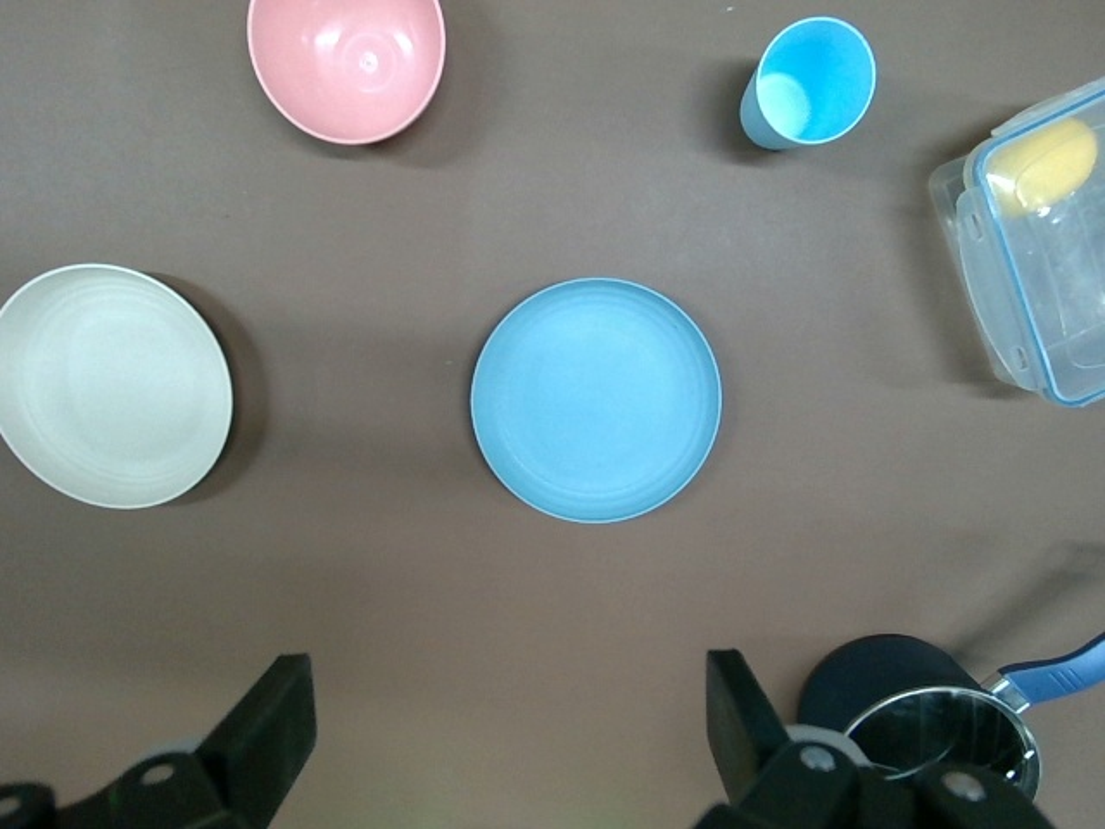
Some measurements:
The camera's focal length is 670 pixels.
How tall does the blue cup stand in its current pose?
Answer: 0.057 m
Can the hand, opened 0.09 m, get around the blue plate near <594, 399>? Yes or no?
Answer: no
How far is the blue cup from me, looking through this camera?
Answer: 0.493 m
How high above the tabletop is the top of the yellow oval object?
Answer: 0.046 m
